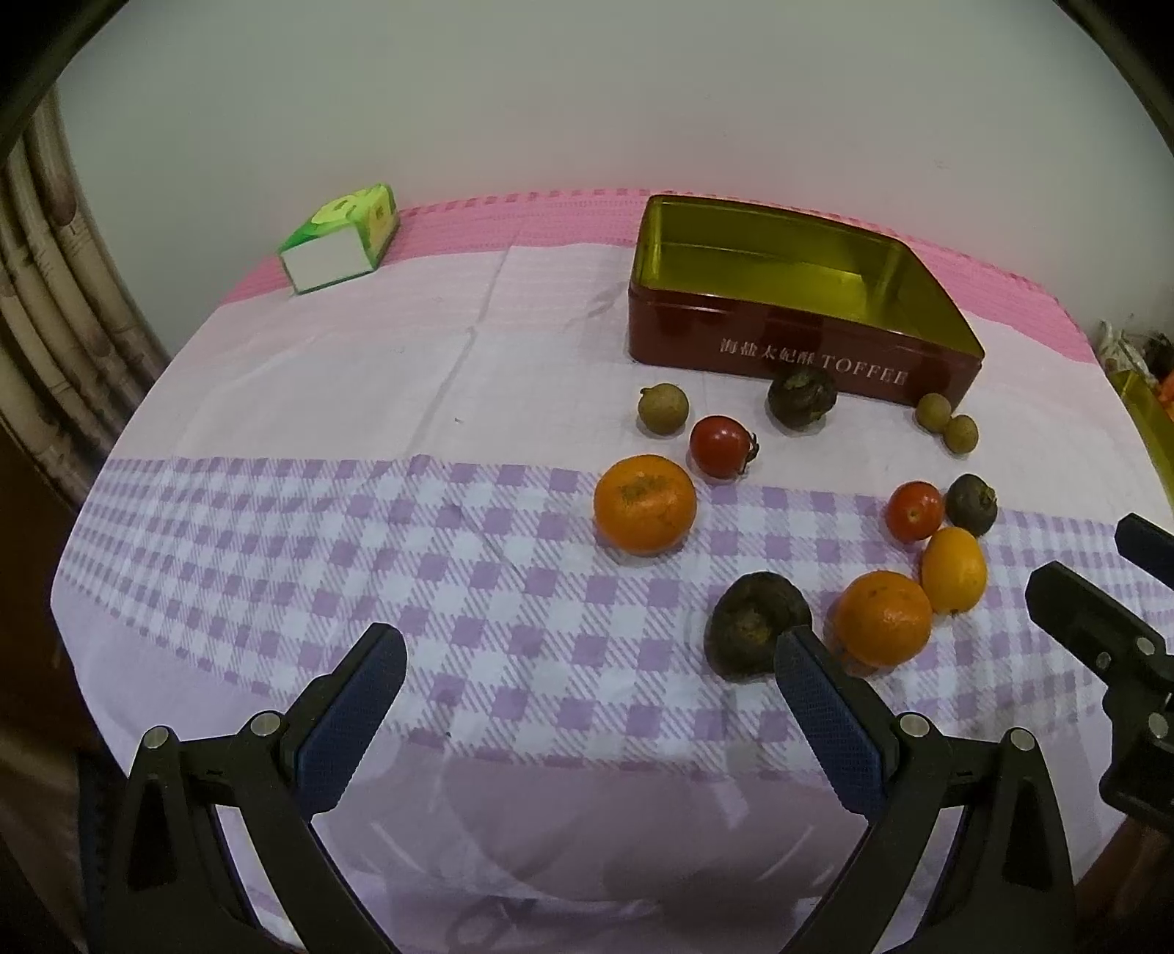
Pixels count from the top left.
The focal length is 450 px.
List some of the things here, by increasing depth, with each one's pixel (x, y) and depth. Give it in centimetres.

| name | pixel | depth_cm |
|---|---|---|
| red cherry tomato | [915, 511] | 17.1 |
| red cherry tomato | [720, 447] | 20.1 |
| brown metal tin box | [731, 287] | 31.2 |

